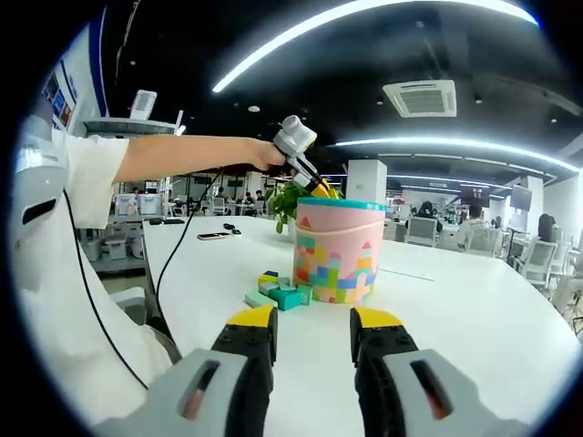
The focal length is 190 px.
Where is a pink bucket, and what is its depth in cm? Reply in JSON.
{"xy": [335, 251], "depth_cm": 34.4}
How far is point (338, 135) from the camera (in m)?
3.994
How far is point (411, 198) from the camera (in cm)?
526.3
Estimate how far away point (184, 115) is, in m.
2.980
